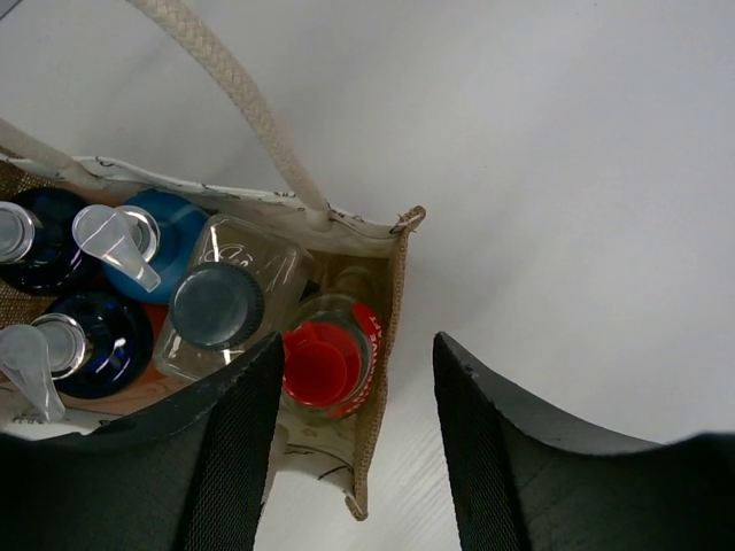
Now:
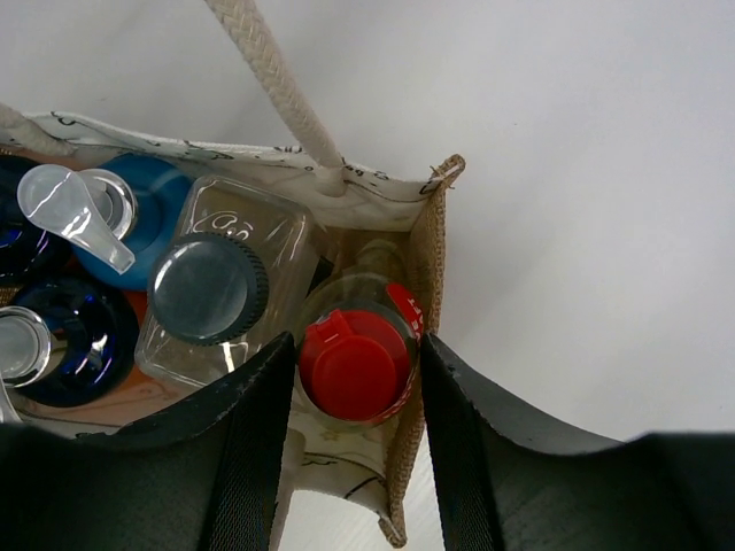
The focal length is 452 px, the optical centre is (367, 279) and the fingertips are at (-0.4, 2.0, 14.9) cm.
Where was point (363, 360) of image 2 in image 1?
[321, 360]
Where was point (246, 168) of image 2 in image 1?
[249, 204]
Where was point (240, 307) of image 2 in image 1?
[241, 321]
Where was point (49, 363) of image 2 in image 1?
[82, 361]
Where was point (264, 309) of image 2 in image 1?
[260, 323]
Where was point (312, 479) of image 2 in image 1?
[292, 464]
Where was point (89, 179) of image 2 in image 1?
[125, 216]
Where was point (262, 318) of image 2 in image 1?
[257, 331]
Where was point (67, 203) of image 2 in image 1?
[110, 236]
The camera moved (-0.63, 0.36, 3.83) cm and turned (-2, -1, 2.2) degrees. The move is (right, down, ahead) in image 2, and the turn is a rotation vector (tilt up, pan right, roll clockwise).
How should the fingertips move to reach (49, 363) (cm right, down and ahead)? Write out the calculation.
Match in image 1: (82, 361)
Lens distortion: small
Corrected for the turn = (82, 361) rotated by (2, 1, -2.2) degrees = (98, 355)
Shift in x = 98 - 49 = 49 px
Pixels from centre = 98 - 367 = -269 px
Depth = (focal length * move right - pixels from centre * move ahead) / shift = (452 * (-0.63) - (-269) * 3.83) / 49 = (-284.76 - (-1030.27)) / 49 = 745.51 / 49 = 15.2 cm
Right of the camera = (x - centre x) * depth / focal length = (49 - 367) * 15.2 / 452 = -10.7 cm
Down from the camera = (y - centre y) * depth / focal length = (363 - 279) * 15.2 / 452 = 2.8 cm
From the fingertips = (right, down, depth) - fingertips = (-10.7, 2.8, 15.2) - (-0.4, 2.0, 14.9) = (-10.3, 0.8, 0.3) cm
Between the fingers? no
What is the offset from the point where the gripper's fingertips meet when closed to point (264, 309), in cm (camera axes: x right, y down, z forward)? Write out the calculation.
Match in image 1: (260, 323)
Lens distortion: small
Corrected for the turn = (260, 323) rotated by (2, 1, -2.2) degrees = (270, 311)
Shift in x = 270 - 264 = 6 px, too small to triangulate
Estimated depth: about 14.6 cm
Right of the camera = (x - centre x) * depth / focal length = (264 - 367) * 14.6 / 452 = -3.3 cm
Down from the camera = (y - centre y) * depth / focal length = (309 - 279) * 14.6 / 452 = 1.0 cm
From the fingertips = (right, down, depth) - fingertips = (-3.3, 1.0, 14.6) - (-0.4, 2.0, 14.9) = (-2.9, -1.0, -0.3) cm
Between the fingers? maybe
